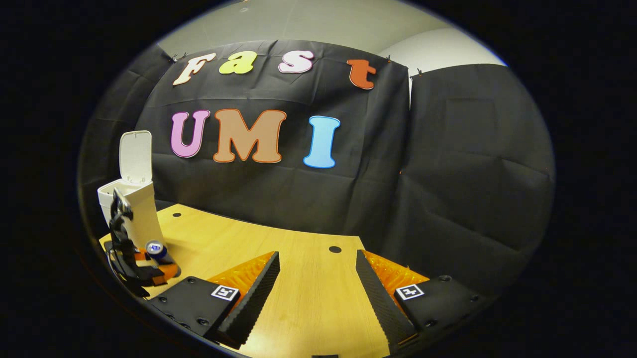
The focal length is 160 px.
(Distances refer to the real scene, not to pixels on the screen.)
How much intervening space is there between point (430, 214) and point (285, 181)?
707 mm

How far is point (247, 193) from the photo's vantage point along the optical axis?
0.784 m

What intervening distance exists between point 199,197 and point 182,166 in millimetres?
227

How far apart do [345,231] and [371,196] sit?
0.258 m

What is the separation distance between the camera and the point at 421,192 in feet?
2.176

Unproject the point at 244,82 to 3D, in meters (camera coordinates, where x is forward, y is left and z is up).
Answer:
(0.614, 0.363, 0.672)

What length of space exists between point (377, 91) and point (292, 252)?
0.974 metres

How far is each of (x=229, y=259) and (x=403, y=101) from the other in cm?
117.5

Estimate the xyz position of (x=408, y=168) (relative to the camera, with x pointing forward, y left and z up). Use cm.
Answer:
(74.4, -49.9, 15.7)

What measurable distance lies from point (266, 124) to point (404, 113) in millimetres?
728

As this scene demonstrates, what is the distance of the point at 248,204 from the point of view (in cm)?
79.9

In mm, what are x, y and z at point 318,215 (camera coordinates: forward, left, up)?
(814, -30, -117)

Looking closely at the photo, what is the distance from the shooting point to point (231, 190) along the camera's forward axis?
0.779m

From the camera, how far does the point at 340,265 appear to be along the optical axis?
554mm

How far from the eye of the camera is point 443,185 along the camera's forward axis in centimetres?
54.1

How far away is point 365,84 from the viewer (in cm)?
64.8

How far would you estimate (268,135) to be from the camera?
27.85 inches

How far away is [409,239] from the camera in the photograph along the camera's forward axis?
0.695m
